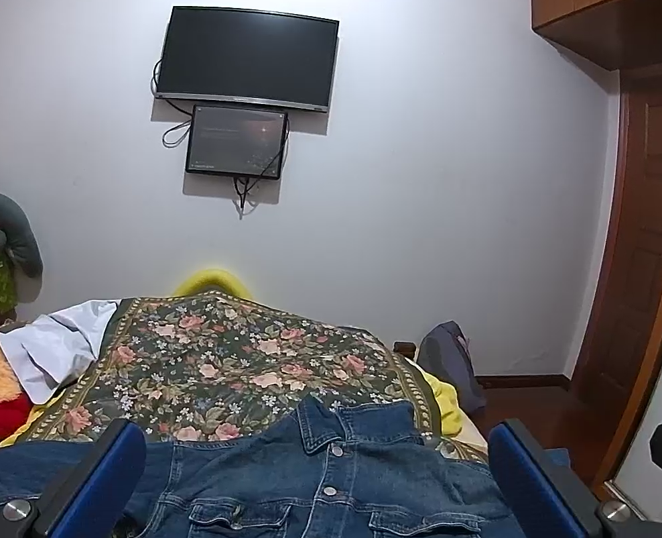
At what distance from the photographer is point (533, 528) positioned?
0.078m

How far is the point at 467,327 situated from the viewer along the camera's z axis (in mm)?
2099

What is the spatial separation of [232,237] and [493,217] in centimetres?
129.5

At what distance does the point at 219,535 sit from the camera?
402 millimetres

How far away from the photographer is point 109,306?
3.269 feet

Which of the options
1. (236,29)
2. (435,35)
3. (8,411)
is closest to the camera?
(8,411)

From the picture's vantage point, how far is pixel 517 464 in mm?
91

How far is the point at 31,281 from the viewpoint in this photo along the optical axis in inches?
63.44

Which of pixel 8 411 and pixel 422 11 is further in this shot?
pixel 422 11

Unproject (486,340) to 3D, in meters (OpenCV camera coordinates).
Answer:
(0.866, 0.382, 2.145)

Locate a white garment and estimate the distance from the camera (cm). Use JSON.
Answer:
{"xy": [61, 347], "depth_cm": 76.8}

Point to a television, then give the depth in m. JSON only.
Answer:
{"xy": [247, 58], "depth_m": 1.584}

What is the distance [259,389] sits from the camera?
27.43 inches

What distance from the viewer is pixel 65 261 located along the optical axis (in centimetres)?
163.9

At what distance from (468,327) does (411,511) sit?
5.824 ft

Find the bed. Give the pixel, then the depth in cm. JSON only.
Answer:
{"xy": [209, 357], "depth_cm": 89.6}

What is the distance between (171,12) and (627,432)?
248.6 centimetres

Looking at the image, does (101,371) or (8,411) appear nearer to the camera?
(8,411)

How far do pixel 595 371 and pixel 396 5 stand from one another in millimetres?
2261

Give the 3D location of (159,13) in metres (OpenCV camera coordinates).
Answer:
(-0.759, -1.187, 1.503)
